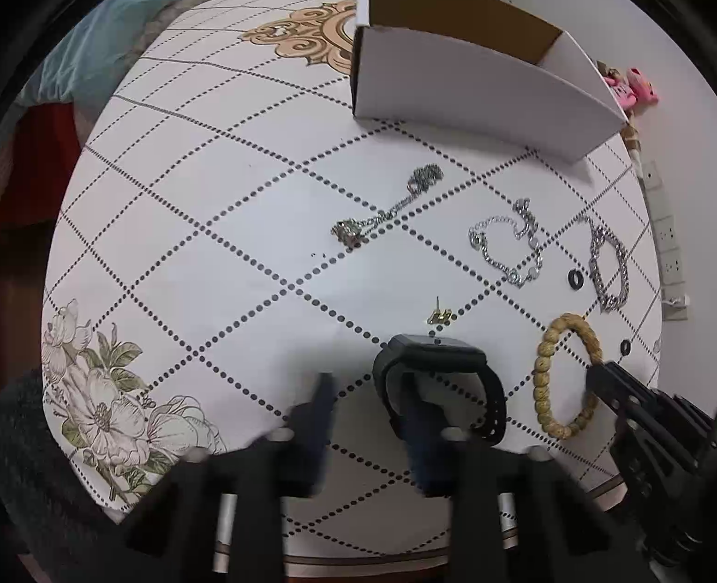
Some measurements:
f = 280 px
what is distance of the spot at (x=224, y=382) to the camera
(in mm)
127 mm from the camera.
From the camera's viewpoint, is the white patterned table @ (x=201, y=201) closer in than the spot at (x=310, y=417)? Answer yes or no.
no
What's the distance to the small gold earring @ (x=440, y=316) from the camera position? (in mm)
139 mm from the camera.
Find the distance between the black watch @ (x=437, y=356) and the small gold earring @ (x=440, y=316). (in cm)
Roughly 2.9 cm.
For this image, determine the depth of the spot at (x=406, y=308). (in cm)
Around 13.8 cm.
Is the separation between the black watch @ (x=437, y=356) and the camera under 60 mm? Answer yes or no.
no
